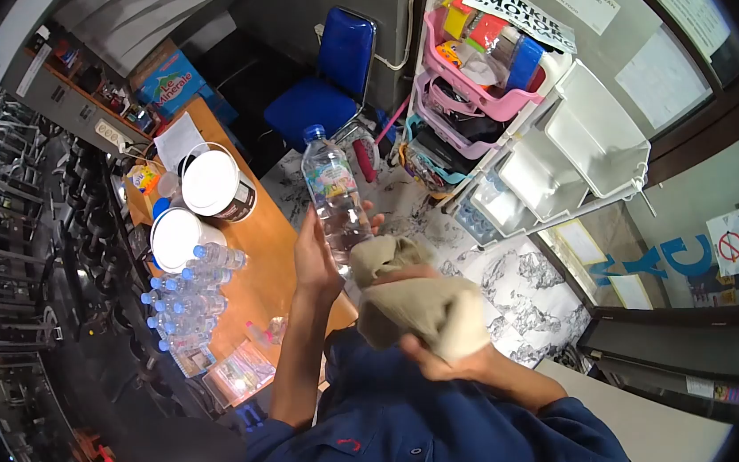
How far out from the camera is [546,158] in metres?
1.216

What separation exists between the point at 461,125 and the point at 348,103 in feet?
2.300

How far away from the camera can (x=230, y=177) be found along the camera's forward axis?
0.690 metres

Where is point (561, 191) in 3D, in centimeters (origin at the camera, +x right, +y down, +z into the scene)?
(80.5, -16.6, 92.9)

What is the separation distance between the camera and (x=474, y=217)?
4.853 ft

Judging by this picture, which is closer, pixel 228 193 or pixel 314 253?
pixel 314 253

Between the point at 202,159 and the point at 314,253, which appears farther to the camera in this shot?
the point at 202,159

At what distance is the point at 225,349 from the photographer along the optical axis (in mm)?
794

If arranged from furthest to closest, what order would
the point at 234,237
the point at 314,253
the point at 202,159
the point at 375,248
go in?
the point at 234,237, the point at 202,159, the point at 314,253, the point at 375,248

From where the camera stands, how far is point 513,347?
1.551 meters

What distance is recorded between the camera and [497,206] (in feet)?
4.255

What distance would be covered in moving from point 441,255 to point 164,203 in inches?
58.76

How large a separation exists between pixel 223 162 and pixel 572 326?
2396mm

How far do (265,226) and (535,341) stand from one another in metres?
1.875

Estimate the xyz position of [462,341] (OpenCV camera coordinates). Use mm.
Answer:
(82, 97, 216)

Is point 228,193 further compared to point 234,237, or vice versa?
point 234,237

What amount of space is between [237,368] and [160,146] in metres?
1.052

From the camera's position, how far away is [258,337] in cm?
63.6

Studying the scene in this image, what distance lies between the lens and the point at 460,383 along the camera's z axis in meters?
0.351

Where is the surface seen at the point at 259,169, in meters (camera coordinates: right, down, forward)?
(-0.746, -0.422, 1.734)

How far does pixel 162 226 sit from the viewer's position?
0.684 metres

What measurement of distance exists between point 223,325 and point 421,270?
0.860 m

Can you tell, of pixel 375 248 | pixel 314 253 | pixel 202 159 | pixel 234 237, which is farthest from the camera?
pixel 234 237
